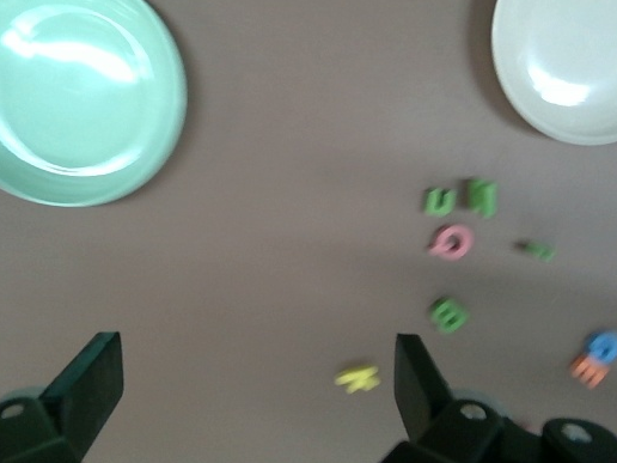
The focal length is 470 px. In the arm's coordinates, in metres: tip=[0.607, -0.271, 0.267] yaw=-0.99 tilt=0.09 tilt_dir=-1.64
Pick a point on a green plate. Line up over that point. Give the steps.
Green plate: pixel (59, 74)
Going straight down, the gripper lands at: (256, 210)
Offset right in the picture ≈ -0.165 m
Offset up in the picture ≈ 0.128 m
Picture right, in the arm's axes = (cos(yaw), sin(yaw)) = (cos(-0.99), sin(-0.99)) = (0.549, -0.836)
Picture up, in the arm's axes = (-sin(yaw), cos(yaw)) = (0.836, 0.549)
Move = offset right × picture right + offset up × picture up = -0.165 × (0.549, -0.836) + 0.128 × (0.836, 0.549) = (0.016, 0.208) m
Target = tip + move = (0.607, -0.271) + (0.016, 0.208) = (0.623, -0.063) m
Distance to move = √(0.016² + 0.208²) = 0.209 m
Lined up to begin with (within 0.02 m)? 0.209 ≥ 0.02, so no
